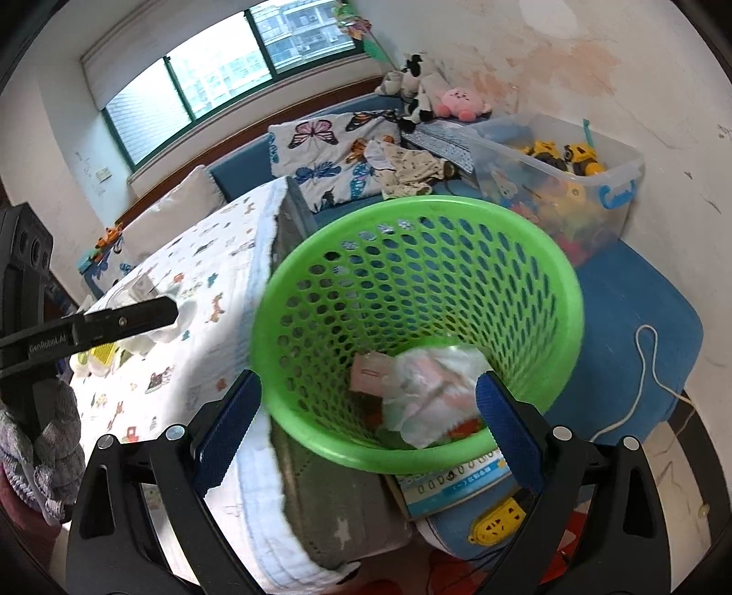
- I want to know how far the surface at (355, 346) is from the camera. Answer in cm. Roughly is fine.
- ~37 centimetres
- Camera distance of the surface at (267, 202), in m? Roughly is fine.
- ~0.48 metres
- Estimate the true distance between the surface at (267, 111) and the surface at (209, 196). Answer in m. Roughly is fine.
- ~0.91 metres
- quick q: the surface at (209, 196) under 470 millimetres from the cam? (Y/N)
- N
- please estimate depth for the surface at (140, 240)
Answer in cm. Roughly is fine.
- ~105 centimetres
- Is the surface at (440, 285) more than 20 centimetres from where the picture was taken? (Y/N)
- Y
